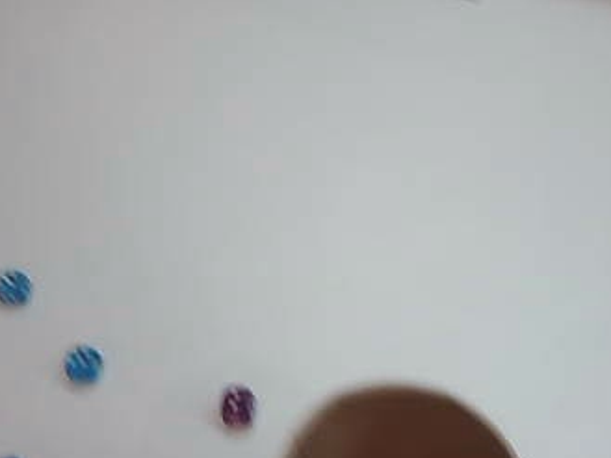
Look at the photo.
What's the distance from my viewpoint to the purple dice @ <238, 407>? About 35.6 cm
From where this photo was taken, how far away is the spot at <454, 21>? About 51.6 cm
In three-dimensional space, how far apart are the purple dice @ <238, 407> and the spot at <351, 267>? About 8.8 cm
What depth does the camera see the spot at <270, 340> at? About 38.4 cm
I want to know how far the spot at <12, 241> is from the camera. About 44.4 cm
Can you tell how far the spot at <351, 267> is from the camera? About 40.4 cm
